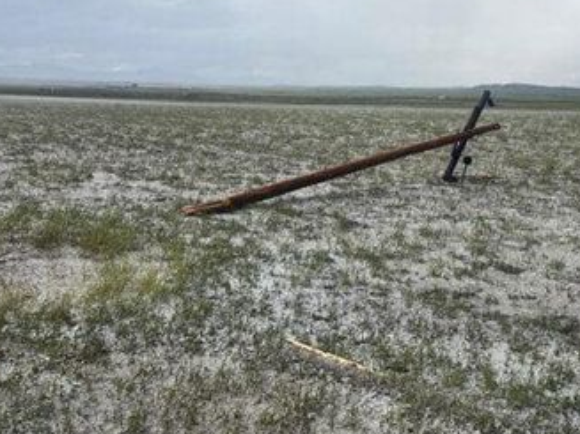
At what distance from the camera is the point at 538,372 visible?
731cm

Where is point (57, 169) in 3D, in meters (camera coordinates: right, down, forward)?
(-6.90, -1.45, 21.49)

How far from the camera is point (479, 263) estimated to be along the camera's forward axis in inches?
457

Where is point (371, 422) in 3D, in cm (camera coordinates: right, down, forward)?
(71, 176, 618)

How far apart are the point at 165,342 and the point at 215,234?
5369 millimetres

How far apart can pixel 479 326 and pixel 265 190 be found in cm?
739

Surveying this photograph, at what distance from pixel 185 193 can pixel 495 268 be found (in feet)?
29.1

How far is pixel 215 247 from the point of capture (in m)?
12.0

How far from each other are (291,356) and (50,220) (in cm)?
768

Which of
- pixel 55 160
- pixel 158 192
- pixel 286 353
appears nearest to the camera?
pixel 286 353

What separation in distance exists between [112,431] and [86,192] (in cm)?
1232

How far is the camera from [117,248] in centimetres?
1172

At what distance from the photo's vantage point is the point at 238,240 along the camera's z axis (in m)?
12.7

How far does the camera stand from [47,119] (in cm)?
4790

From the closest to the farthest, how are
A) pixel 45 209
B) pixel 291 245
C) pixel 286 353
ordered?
pixel 286 353, pixel 291 245, pixel 45 209

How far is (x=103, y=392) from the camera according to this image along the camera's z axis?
21.6 feet

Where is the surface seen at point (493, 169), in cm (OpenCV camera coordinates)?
(707, -166, 2401)

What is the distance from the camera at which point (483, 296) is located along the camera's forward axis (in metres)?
9.89

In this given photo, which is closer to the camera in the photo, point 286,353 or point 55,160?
point 286,353

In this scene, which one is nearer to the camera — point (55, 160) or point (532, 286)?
point (532, 286)

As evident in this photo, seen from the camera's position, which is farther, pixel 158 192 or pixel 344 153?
pixel 344 153

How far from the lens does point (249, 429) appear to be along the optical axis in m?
6.01

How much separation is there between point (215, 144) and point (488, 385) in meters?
26.4
